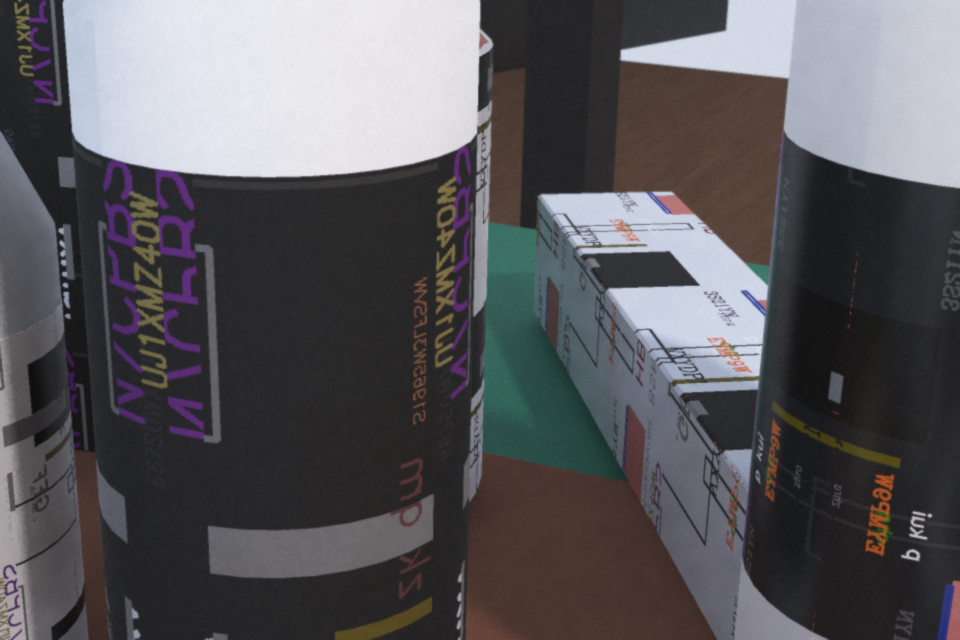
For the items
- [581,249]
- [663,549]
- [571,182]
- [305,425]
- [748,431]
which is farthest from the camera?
[571,182]

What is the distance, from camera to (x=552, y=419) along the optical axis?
16.22 inches

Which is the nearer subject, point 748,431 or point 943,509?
point 943,509

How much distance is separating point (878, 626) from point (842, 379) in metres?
0.039

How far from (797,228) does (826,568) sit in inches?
2.08

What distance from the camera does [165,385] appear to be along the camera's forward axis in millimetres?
217

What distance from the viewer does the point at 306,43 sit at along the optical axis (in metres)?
0.198

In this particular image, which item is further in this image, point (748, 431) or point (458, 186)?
point (748, 431)

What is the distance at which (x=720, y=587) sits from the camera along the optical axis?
0.302 metres

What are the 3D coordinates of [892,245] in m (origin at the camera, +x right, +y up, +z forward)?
(0.058, 0.010, 0.210)

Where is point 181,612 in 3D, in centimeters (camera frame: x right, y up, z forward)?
(-4.6, -4.5, 23.1)

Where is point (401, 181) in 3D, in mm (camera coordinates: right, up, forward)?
(-11, 20, 211)

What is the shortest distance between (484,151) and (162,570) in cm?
12.9

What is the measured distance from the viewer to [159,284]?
0.212 metres

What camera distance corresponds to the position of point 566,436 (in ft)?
1.318

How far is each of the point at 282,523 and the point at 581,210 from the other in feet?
0.812

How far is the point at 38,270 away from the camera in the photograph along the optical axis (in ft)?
0.829

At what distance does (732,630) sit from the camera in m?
0.295

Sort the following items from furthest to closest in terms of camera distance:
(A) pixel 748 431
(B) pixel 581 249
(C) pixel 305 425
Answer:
(B) pixel 581 249 > (A) pixel 748 431 > (C) pixel 305 425

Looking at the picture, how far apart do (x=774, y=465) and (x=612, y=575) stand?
0.323 ft

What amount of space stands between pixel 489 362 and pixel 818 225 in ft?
0.774

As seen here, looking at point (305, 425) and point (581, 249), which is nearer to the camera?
point (305, 425)

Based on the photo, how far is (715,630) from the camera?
0.306 m
